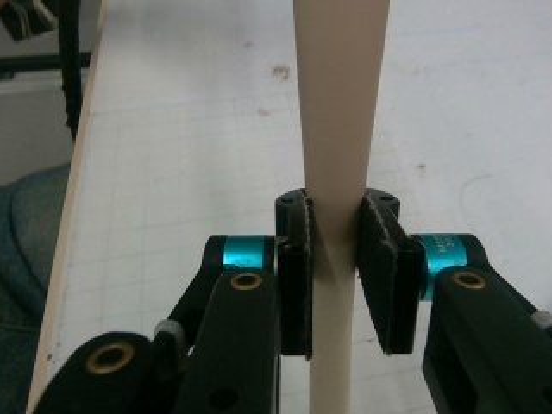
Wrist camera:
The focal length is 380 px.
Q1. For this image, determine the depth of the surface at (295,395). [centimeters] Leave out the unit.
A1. 20.0

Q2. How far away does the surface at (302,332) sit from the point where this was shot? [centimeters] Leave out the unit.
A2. 7.8

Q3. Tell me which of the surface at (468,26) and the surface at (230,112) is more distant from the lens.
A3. surface at (468,26)

